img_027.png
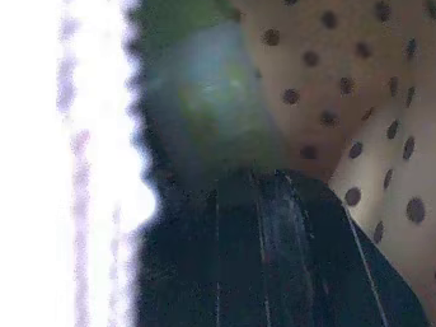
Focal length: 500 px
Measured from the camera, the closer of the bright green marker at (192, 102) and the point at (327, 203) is the point at (327, 203).
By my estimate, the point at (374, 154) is 97 mm from the camera.
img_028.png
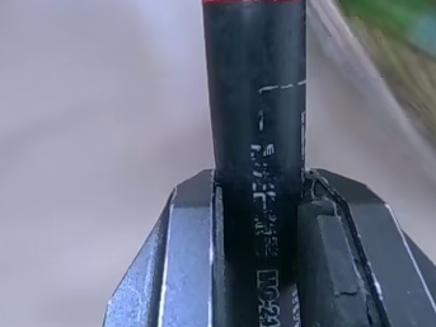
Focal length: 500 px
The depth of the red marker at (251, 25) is 77 mm.
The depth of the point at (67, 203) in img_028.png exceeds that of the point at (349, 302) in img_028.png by 106 mm.
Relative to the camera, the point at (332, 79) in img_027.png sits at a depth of 102 mm.
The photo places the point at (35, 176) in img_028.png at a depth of 172 mm.
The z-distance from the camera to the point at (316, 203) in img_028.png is 81 mm.
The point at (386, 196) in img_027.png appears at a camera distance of 91 mm.
